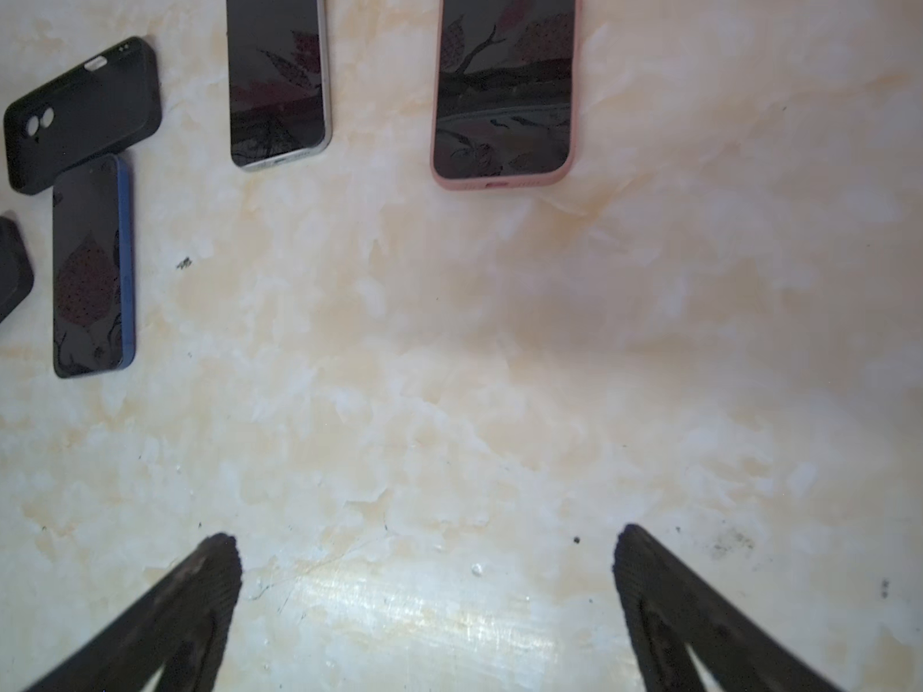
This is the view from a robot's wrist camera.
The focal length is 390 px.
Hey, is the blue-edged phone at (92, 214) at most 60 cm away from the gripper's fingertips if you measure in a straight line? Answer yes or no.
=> yes
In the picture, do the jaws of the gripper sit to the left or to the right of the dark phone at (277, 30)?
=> right
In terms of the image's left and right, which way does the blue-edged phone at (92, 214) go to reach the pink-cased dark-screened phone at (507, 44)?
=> right
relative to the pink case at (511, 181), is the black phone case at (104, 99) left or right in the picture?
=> left
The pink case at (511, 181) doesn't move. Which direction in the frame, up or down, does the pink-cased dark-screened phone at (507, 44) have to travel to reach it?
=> down
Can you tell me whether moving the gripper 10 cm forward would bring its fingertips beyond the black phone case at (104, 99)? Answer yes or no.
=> no
